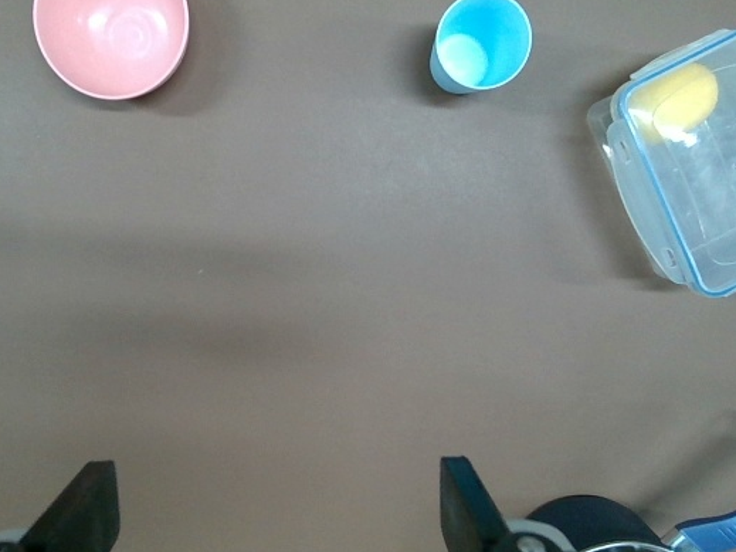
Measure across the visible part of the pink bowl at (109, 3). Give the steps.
Physical size: about 13.2 cm
Edges: (33, 17), (187, 17)
Apparent size = 187 - 33 = 154 px
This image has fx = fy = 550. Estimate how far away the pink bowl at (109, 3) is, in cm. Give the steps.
Depth = focal length * physical size / apparent size = 550 * 13.2 / 154 = 47.1 cm
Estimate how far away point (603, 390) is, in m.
0.558
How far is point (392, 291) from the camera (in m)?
0.548
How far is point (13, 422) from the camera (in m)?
0.573
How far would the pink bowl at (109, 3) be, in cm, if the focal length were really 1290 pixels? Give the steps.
Depth = focal length * physical size / apparent size = 1290 * 13.2 / 154 = 110.6 cm
